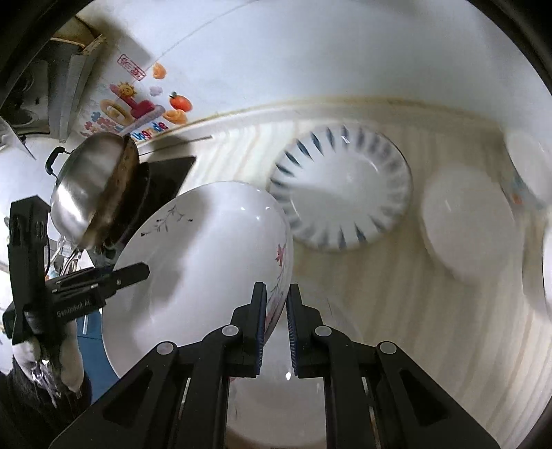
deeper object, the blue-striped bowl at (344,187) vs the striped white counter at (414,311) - The blue-striped bowl
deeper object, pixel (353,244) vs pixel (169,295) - Pixel (353,244)
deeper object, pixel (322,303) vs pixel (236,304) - Pixel (322,303)
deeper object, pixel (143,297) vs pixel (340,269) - Pixel (340,269)
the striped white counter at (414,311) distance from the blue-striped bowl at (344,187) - 0.170 meters
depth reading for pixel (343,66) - 0.200 meters
